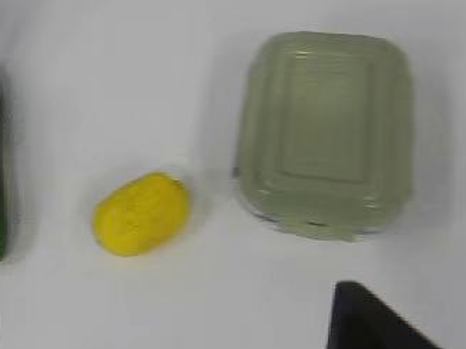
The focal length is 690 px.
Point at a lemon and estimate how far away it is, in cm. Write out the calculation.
Position in the image: (142, 214)
Opposite edges: (96, 239), (191, 191)
Apparent span = sqrt((191 - 96)^2 + (239 - 191)^2) = 106 px
Actual span ≈ 7.2 cm
Distance from the camera = focal length * actual span / apparent span = 690 * 7.2 / 106 = 46.9 cm
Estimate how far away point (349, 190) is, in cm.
40.6
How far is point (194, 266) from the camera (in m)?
0.46
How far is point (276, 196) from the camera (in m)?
0.41
